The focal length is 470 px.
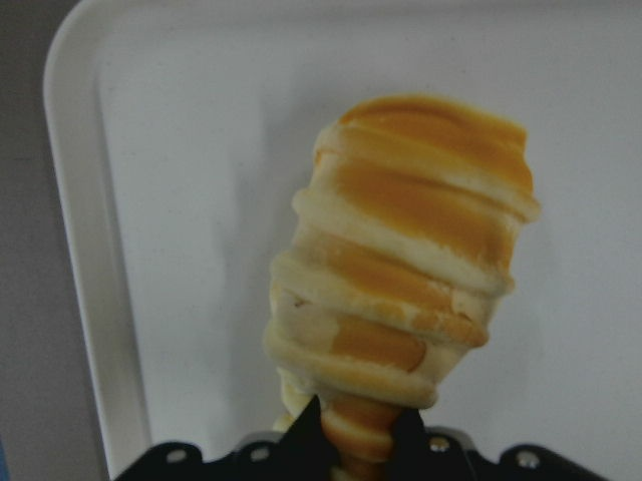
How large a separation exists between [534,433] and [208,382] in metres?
0.122

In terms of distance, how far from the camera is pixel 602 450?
0.175 meters

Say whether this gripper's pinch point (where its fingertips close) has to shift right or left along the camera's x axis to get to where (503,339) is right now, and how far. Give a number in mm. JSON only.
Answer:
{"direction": "right", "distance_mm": 52}

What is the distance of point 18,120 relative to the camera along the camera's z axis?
5.87 inches

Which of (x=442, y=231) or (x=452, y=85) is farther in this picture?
(x=452, y=85)

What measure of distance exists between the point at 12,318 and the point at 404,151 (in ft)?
0.475

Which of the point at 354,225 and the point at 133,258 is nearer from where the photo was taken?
the point at 354,225

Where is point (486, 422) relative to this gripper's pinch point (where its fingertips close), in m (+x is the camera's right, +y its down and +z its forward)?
(0.048, 0.010, 0.012)

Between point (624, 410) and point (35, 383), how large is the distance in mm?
215

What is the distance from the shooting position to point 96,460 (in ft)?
0.567

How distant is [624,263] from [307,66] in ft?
0.416

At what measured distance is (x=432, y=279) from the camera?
116 millimetres

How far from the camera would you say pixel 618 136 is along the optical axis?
0.503 ft

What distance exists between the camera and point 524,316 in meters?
0.165

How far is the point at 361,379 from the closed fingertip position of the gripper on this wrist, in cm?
5.3

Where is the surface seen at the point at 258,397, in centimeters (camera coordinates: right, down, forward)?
(-2.3, 5.6, 16.6)

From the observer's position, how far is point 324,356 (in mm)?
114

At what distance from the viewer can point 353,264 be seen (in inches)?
4.47

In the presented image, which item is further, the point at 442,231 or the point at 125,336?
the point at 125,336

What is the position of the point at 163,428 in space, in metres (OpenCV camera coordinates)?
(-0.057, 0.067, 0.167)

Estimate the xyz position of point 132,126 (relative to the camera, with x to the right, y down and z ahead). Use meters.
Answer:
(-0.060, -0.036, 0.148)

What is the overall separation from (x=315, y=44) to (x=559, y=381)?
5.71 inches

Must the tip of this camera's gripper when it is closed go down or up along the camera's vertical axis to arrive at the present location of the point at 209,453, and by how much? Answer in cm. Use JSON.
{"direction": "down", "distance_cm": 2.0}

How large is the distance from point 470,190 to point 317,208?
0.128 feet

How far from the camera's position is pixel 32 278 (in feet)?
0.522
